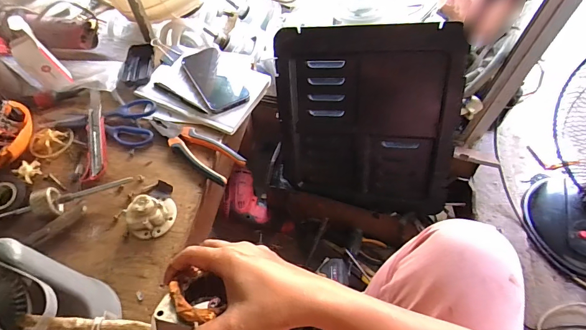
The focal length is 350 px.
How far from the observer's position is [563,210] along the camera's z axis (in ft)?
2.81

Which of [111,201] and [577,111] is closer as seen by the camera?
[111,201]

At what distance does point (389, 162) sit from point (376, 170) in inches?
1.18

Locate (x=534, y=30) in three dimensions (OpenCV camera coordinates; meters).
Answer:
(0.377, -0.211, 0.550)

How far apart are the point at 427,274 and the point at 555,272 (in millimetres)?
655

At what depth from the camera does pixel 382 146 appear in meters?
0.71

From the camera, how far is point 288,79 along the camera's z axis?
27.03 inches

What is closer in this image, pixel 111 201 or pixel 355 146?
pixel 111 201

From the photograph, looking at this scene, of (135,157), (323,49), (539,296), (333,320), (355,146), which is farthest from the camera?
(539,296)

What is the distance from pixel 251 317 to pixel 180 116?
44.1cm

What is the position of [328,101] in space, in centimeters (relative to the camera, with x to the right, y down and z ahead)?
(7.0, -12.6, 69.6)

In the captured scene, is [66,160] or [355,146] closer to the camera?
[66,160]

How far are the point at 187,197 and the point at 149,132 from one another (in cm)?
14.7

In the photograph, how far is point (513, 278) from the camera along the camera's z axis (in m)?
0.36

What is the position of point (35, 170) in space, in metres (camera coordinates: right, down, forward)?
(-0.417, 0.009, 0.568)

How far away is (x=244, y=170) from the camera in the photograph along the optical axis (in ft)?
2.95

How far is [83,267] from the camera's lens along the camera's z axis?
1.602ft

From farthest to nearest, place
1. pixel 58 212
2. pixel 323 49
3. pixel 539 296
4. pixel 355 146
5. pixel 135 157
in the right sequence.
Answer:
pixel 539 296, pixel 355 146, pixel 323 49, pixel 135 157, pixel 58 212

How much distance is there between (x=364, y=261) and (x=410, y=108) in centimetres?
36.0

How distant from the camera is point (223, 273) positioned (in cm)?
30.0

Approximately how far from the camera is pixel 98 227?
522mm

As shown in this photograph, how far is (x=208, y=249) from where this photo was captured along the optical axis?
0.31m

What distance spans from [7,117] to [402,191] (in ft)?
2.42
